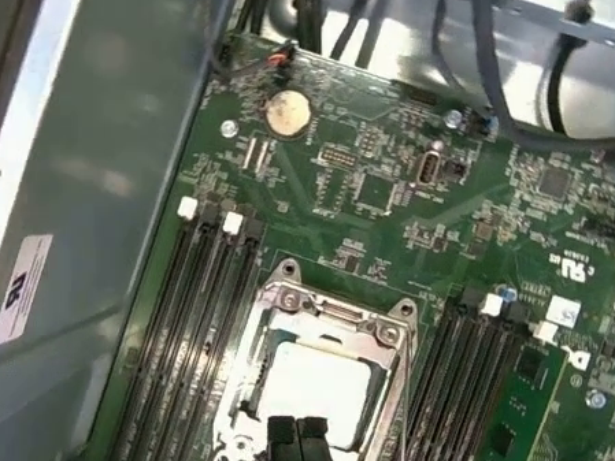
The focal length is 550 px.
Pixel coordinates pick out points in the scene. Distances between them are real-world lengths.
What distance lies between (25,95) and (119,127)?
72mm

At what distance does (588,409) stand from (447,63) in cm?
17.1

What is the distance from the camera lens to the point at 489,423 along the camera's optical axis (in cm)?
24.4

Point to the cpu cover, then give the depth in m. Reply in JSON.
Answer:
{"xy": [330, 312], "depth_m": 0.242}

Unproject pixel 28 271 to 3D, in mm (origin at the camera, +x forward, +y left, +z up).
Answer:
(137, 73, -11)

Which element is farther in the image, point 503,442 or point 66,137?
point 503,442

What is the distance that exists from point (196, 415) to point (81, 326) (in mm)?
80

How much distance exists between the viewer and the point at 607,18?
16.8cm

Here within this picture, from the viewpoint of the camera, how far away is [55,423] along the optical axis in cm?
20.7

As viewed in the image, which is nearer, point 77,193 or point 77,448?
point 77,193

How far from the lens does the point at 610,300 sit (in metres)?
0.251

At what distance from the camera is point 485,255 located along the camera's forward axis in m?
0.250

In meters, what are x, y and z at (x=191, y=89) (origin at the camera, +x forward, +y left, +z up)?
(0.233, 0.051, 0.061)

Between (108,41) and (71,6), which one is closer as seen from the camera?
(71,6)

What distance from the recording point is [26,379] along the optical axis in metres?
0.159

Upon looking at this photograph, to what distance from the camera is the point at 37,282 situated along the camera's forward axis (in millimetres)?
144

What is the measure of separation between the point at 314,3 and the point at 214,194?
101 mm

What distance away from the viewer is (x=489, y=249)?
25.0 centimetres
